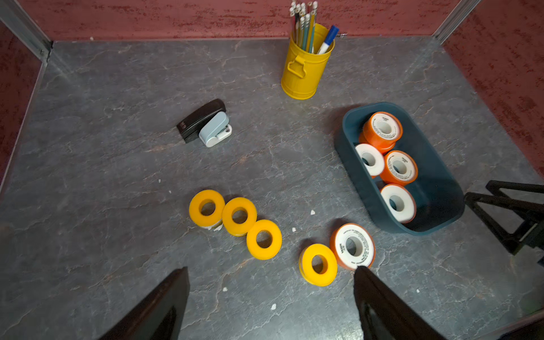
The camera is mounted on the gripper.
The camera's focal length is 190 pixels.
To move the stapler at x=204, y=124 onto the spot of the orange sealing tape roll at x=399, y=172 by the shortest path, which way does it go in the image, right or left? Right.
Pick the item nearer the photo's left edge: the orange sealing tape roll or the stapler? The stapler.
